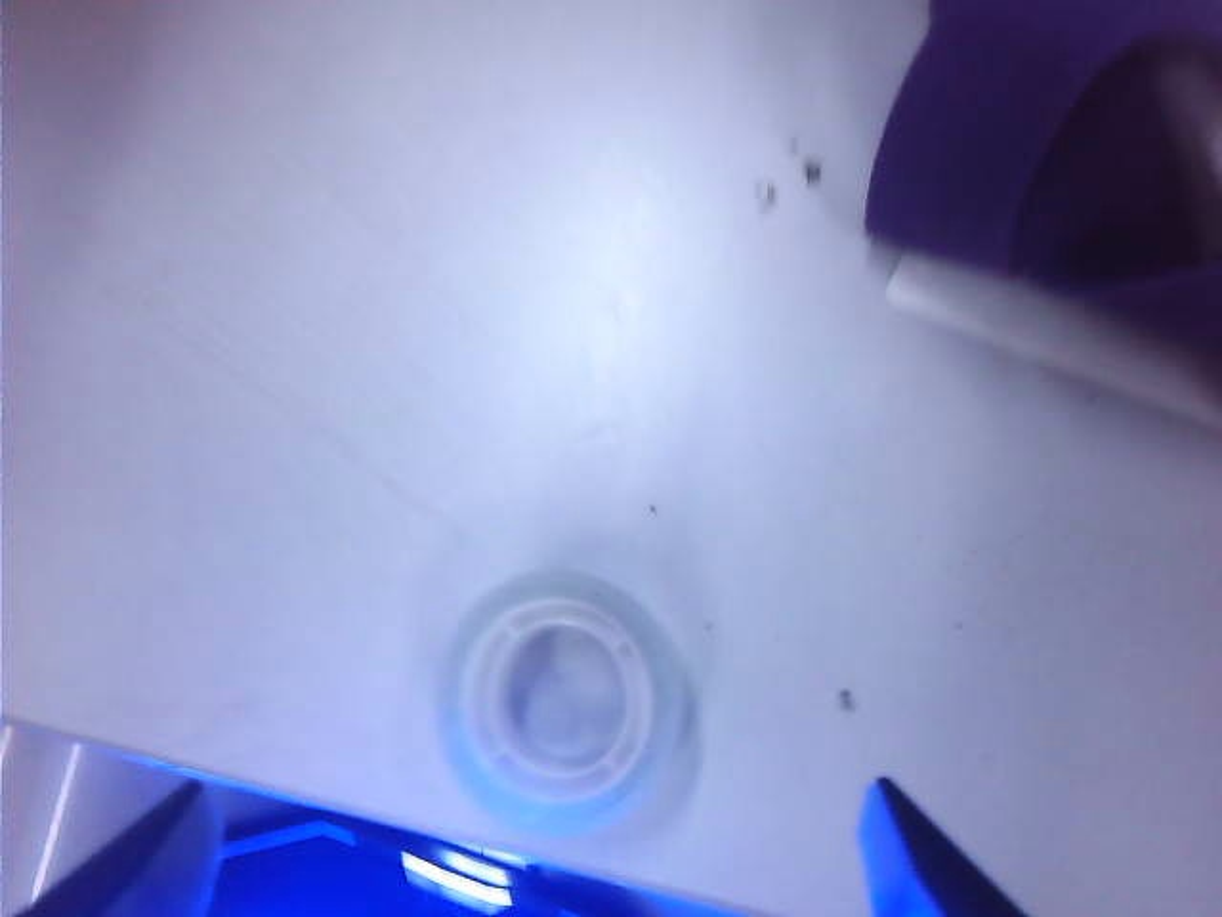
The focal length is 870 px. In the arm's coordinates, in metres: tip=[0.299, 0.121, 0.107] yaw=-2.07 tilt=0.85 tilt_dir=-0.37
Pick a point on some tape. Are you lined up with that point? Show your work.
Tape: at (558, 705)
Going straight down, the gripper lands at: (638, 758)
Gap right in the image ≈ -0.016 m
Gap up in the image ≈ 0.009 m
Image right, in the arm's axes = (cos(yaw), sin(yaw)) = (cos(-2.07), sin(-2.07)) = (-0.479, -0.878)
Image up, in the arm's axes = (-sin(yaw), cos(yaw)) = (0.878, -0.479)
Move = gap right × image right + gap up × image up = -0.016 × (-0.479, -0.878) + 0.009 × (0.878, -0.479) = (0.016, 0.010) m
Target = tip + move = (0.299, 0.121) + (0.016, 0.010) = (0.315, 0.131) m
Length of the move = √(0.016² + 0.010²) = 0.019 m
Lined up (within 0.02 m)? 0.019 < 0.02, so yes
